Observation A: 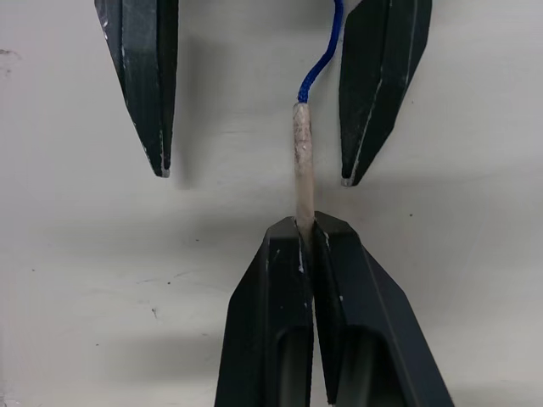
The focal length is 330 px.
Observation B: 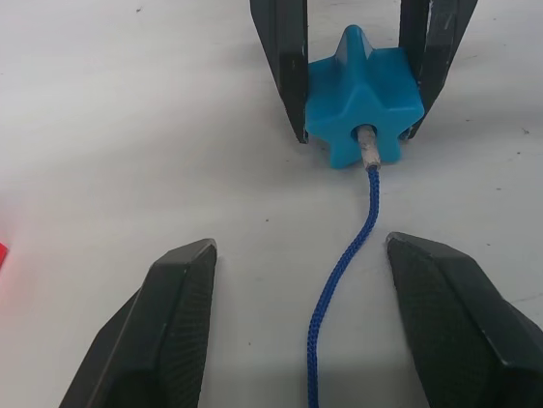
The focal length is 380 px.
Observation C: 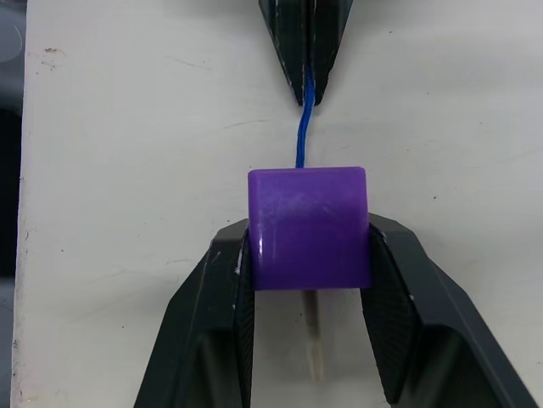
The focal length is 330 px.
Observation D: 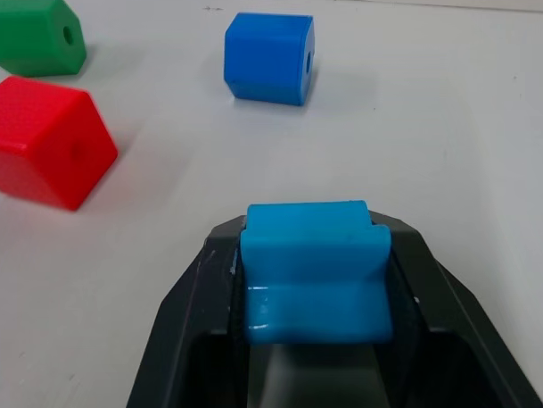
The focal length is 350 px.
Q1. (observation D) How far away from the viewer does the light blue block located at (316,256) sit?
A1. 70 millimetres.

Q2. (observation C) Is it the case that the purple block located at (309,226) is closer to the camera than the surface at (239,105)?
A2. Yep.

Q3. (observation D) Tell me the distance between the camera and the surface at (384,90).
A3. 156 millimetres.

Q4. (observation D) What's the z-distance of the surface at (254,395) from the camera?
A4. 83 millimetres.

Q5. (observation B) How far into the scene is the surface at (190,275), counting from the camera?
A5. 73 millimetres.

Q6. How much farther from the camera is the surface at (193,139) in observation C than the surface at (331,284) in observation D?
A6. 44 millimetres.

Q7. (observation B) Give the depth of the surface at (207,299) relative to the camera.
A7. 86 millimetres.

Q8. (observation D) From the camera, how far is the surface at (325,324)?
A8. 68 millimetres.

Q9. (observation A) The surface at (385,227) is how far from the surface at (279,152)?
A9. 41 millimetres.

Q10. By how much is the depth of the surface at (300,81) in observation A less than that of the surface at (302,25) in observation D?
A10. 33 millimetres.

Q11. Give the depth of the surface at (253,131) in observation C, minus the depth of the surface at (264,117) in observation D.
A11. -32 millimetres.

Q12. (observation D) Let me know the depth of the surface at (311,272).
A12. 71 millimetres.

